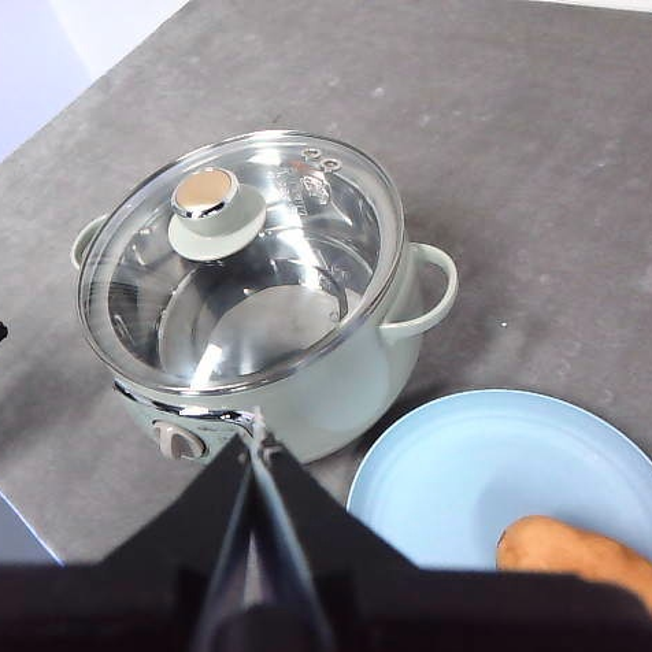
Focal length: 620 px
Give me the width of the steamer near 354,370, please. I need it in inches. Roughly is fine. 9
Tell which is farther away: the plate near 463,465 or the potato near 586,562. plate
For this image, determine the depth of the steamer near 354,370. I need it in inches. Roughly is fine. 16
